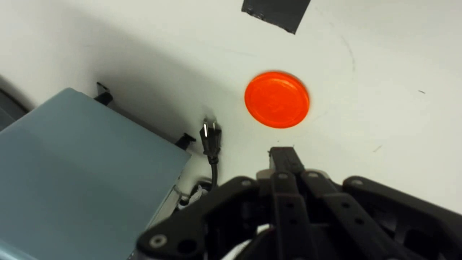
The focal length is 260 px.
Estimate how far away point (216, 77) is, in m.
0.282
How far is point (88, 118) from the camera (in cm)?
30.6
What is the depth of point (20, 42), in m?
0.352
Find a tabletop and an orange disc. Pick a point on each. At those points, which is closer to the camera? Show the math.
Tabletop: at (383, 104), depth ≈ 24.0 cm
Orange disc: at (277, 100), depth ≈ 27.2 cm
Depths: 24.0 < 27.2
Answer: tabletop
